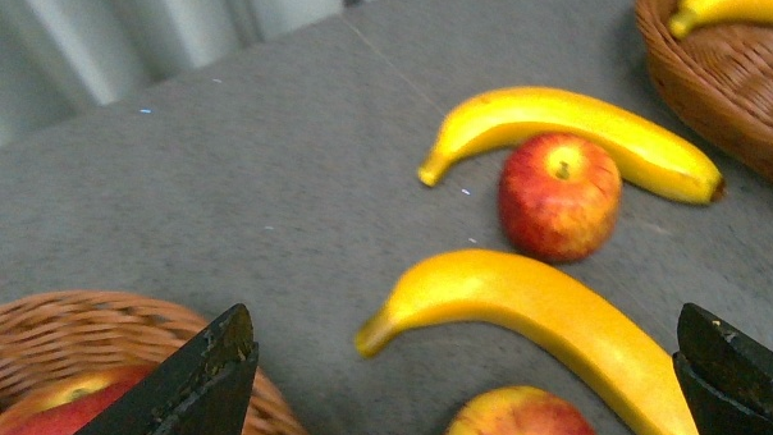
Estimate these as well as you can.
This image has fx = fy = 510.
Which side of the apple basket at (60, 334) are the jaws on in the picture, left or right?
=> right
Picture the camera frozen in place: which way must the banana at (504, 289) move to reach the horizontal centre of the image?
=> left
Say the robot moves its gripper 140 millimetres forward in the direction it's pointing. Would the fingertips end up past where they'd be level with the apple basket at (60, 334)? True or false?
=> true
